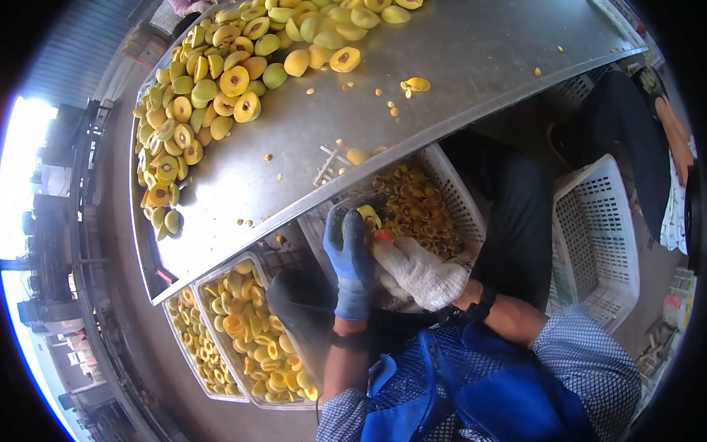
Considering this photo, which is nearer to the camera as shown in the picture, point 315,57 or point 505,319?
point 505,319

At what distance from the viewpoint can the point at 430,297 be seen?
0.285m

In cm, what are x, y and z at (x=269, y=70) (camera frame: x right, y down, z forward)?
(-18.5, -33.1, 40.5)

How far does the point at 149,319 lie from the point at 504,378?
218.8 cm

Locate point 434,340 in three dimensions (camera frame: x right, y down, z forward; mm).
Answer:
(119, 175, 291)

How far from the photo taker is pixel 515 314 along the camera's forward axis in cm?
25.8

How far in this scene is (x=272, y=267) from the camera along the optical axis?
2.051 feet

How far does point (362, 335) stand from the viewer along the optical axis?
415 mm

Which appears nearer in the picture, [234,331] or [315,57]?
[315,57]

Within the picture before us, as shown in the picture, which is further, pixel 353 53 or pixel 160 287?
pixel 160 287

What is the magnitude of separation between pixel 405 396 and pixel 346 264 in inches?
7.55

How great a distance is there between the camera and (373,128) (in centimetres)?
37.0

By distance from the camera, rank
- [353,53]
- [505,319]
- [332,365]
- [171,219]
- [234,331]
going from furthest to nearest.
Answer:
1. [234,331]
2. [171,219]
3. [353,53]
4. [332,365]
5. [505,319]

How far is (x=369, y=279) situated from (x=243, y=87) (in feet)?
1.506

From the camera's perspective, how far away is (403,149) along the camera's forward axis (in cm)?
30.8

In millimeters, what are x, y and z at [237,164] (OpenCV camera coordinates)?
(-251, -121, 443)

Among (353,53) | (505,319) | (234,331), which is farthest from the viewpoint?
(234,331)

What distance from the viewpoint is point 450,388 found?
0.641 feet

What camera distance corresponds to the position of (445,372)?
22.7 cm

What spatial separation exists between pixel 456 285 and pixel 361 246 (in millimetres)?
136

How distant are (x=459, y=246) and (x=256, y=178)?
0.617 metres

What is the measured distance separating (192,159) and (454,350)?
670 millimetres

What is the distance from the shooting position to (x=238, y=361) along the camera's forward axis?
636mm
